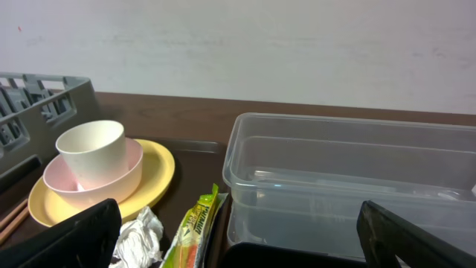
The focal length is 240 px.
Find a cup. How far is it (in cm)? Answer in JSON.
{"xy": [103, 159], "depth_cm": 27.8}
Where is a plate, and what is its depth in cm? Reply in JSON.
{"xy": [50, 209], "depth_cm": 30.3}
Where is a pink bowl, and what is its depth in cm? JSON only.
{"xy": [58, 177], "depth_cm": 30.0}
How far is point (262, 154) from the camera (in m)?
0.347
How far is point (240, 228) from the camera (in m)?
0.256
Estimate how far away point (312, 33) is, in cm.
51.4
